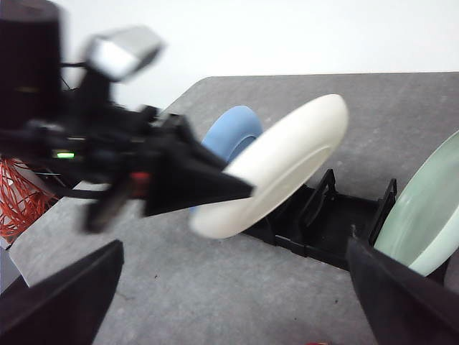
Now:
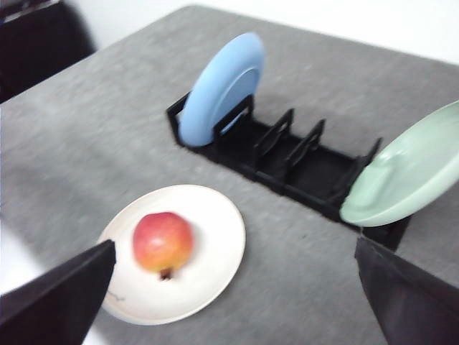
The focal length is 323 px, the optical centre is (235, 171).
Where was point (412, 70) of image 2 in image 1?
[426, 90]
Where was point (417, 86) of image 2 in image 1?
[435, 106]
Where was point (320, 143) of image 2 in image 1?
[337, 191]
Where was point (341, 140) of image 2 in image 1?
[361, 183]
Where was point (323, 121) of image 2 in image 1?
[331, 169]
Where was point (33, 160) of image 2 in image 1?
[77, 258]
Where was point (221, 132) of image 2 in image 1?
hidden
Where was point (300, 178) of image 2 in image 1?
[322, 234]
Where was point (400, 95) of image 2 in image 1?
[418, 120]
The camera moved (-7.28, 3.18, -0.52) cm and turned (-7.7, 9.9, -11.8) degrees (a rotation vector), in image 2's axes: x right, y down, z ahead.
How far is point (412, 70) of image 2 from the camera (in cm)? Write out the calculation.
Same point in image 1: (426, 90)
Lens distortion: small
With the camera's turn undone = (426, 90) rotated by (7.7, -9.9, 11.8) degrees = (378, 85)
Shift in x = 378 - 412 = -34 px
Pixels from centre = 378 - 235 = 143 px
Depth = (focal length × move right - pixels from centre × move ahead) / shift = (323 × (-7.28) - 143 × (-0.52)) / (-34) = (-2351.44 - (-74.36)) / (-34) = -2277.08 / (-34) = 67.0 cm
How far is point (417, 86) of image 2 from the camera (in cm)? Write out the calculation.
Same point in image 1: (435, 106)
Lens distortion: small
With the camera's turn undone = (435, 106) rotated by (7.7, -9.9, 11.8) degrees = (381, 102)
Shift in x = 381 - 417 = -36 px
Pixels from centre = 381 - 235 = 146 px
Depth = (focal length × move right - pixels from centre × move ahead) / shift = (323 × (-7.28) - 146 × (-0.52)) / (-36) = (-2351.44 - (-75.92)) / (-36) = -2275.52 / (-36) = 63.2 cm
